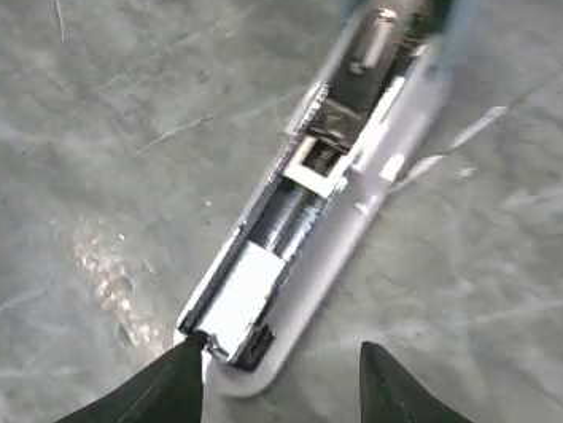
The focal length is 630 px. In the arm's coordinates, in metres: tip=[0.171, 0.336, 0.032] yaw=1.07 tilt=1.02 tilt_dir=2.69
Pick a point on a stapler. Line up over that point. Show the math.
Stapler: at (369, 108)
Where the gripper would land: (288, 360)
Error right in the image: about 0.023 m
Error up in the image: about 0.058 m
Image right, in the arm's axes = (cos(yaw), sin(yaw)) = (cos(1.07), sin(1.07)) = (0.480, 0.877)
Image up, in the arm's axes = (-sin(yaw), cos(yaw)) = (-0.877, 0.480)
Move = error right * image right + error up * image up = 0.023 * (0.480, 0.877) + 0.058 * (-0.877, 0.480) = (-0.040, 0.048) m
New position = tip + move = (0.171, 0.336) + (-0.040, 0.048) = (0.131, 0.384) m
Distance to move = sqrt((-0.040)^2 + 0.048^2) = 0.062 m
Lined up to begin with (within 0.02 m)? 0.062 >= 0.02, so no
